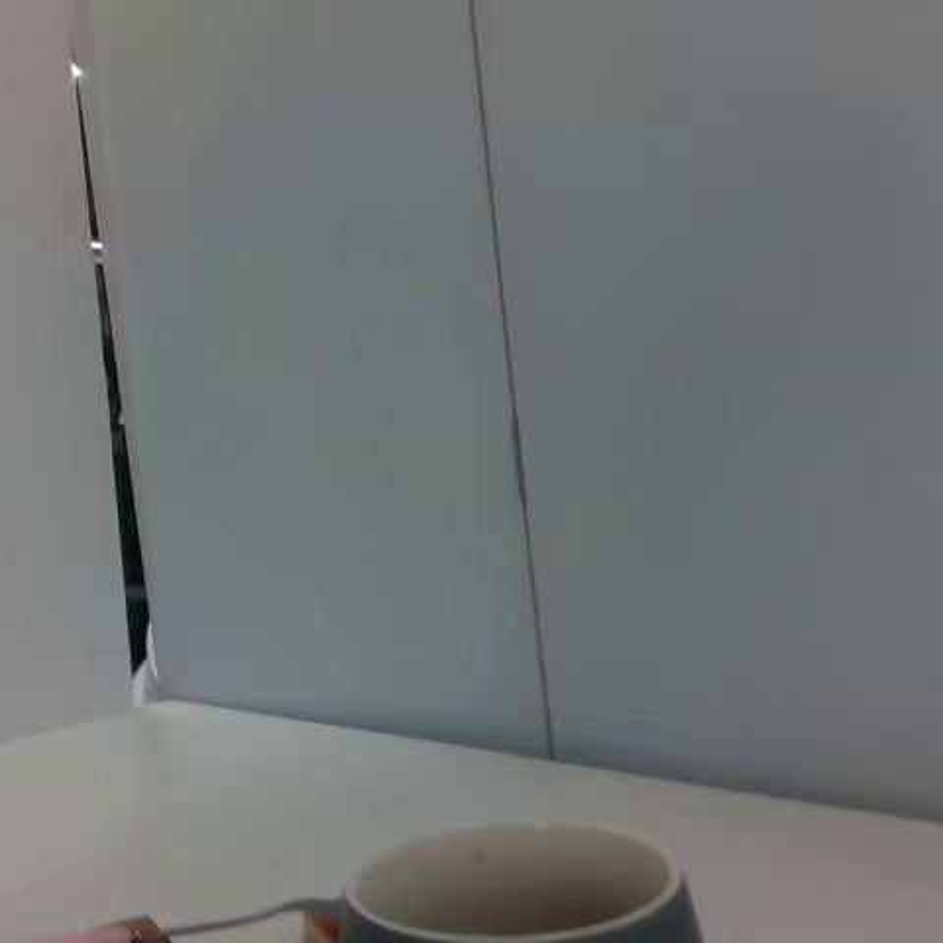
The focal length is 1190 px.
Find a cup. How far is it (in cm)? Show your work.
Location: (492, 883)
Opposite edges: (354, 882), (684, 882)
Size in the image = 684 - 354 = 330 px
True size: about 7.9 cm
Distance = focal length * true size / size in the image = 1190 * 7.9 / 330 = 28.5 cm
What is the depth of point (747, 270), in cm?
59.1
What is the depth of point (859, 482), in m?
0.561
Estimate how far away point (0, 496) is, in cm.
92.2
